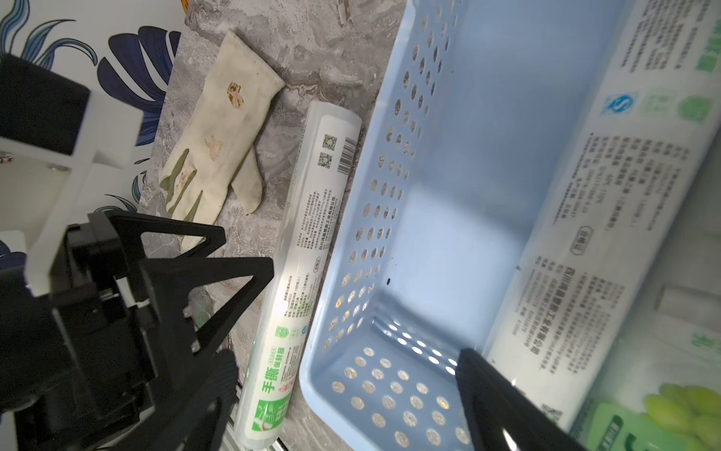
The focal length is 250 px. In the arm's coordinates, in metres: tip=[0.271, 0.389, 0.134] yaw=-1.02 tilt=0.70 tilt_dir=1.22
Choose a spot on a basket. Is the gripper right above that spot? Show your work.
Basket: at (468, 156)
Spot straight below the gripper: (424, 299)
Error right in the picture ≈ 0.035 m
Error up in the picture ≈ 0.103 m
Picture right, in the arm's axes = (cos(yaw), sin(yaw)) = (cos(-1.02), sin(-1.02)) = (0.523, -0.852)
Picture up, in the arm's axes = (-sin(yaw), cos(yaw)) = (0.852, 0.523)
Move = error right × picture right + error up × picture up = 0.035 × (0.523, -0.852) + 0.103 × (0.852, 0.523) = (0.106, 0.024) m
New position = tip + move = (0.271, 0.389) + (0.106, 0.024) = (0.377, 0.413) m
Length of the move = √(0.106² + 0.024²) = 0.109 m
Lined up (within 0.02 m)? 0.109 ≥ 0.02, so no
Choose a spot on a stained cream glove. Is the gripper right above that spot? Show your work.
Stained cream glove: at (218, 149)
Spot straight below the gripper: (424, 299)
Error right in the picture ≈ -0.252 m
Error up in the picture ≈ 0.151 m
Picture right, in the arm's axes = (cos(yaw), sin(yaw)) = (cos(-1.02), sin(-1.02)) = (0.523, -0.852)
Picture up, in the arm's axes = (-sin(yaw), cos(yaw)) = (0.852, 0.523)
Move = error right × picture right + error up × picture up = -0.252 × (0.523, -0.852) + 0.151 × (0.852, 0.523) = (-0.003, 0.294) m
New position = tip + move = (0.271, 0.389) + (-0.003, 0.294) = (0.268, 0.683) m
Length of the move = √((-0.003)² + 0.294²) = 0.294 m
Lined up (within 0.02 m)? 0.294 ≥ 0.02, so no
